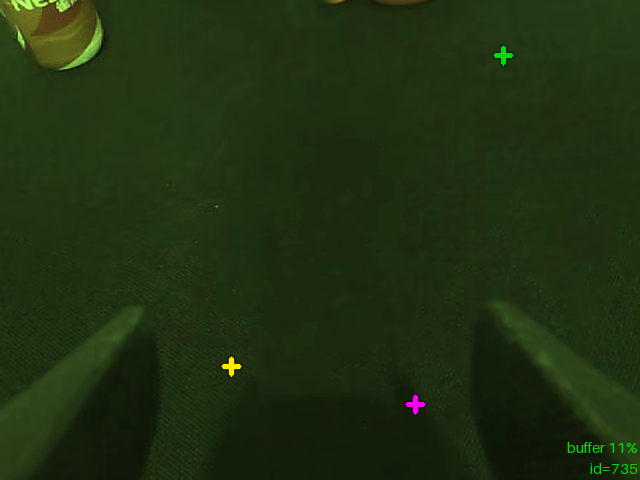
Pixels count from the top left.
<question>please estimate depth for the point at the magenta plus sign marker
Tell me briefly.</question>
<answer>21.4 centimeters or so.</answer>
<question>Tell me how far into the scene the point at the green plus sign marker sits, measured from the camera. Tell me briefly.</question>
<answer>Roughly 31.5 centimeters.</answer>
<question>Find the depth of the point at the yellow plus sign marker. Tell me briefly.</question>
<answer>It's roughly 23.0 centimeters from the lens.</answer>
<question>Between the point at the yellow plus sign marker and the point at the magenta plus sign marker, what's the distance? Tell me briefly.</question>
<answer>6.7 centimeters</answer>
